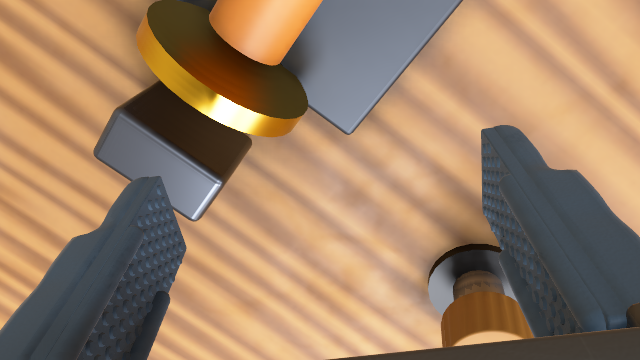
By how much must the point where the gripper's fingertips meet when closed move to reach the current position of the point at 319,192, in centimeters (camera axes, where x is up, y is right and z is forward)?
(-0.3, -0.1, 12.8)

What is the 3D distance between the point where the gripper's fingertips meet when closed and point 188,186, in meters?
0.09

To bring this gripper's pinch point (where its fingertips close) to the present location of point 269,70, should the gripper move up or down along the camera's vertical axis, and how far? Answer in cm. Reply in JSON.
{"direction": "up", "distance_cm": 5.3}

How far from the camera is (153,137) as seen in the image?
211 millimetres

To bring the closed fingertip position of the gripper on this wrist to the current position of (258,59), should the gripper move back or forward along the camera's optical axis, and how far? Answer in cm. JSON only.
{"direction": "forward", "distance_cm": 4.3}

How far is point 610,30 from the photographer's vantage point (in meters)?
0.22

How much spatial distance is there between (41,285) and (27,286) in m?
0.29

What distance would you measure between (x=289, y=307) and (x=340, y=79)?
0.522 feet

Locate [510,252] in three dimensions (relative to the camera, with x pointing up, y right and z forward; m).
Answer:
(-0.018, 0.048, 0.126)

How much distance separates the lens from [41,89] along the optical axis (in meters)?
0.28

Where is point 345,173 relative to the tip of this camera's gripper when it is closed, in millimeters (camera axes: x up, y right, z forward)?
(7, 13, 120)

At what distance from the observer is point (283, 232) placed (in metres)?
0.30

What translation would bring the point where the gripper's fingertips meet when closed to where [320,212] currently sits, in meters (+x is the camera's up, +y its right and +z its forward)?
(-0.015, -0.001, 0.134)

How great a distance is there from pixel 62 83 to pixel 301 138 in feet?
0.44

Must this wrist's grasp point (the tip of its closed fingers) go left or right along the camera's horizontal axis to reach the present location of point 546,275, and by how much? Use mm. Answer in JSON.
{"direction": "right", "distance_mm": 45}

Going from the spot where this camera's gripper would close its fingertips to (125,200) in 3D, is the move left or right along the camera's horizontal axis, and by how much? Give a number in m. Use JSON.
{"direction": "left", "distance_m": 0.055}

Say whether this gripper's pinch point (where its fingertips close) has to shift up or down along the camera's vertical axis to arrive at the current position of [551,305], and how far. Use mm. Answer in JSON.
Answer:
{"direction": "down", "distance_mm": 22}

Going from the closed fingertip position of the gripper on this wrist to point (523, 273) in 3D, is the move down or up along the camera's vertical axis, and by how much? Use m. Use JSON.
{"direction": "down", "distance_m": 0.018}

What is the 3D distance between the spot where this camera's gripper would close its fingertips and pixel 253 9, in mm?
78

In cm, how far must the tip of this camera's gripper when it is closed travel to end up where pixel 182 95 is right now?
6.8
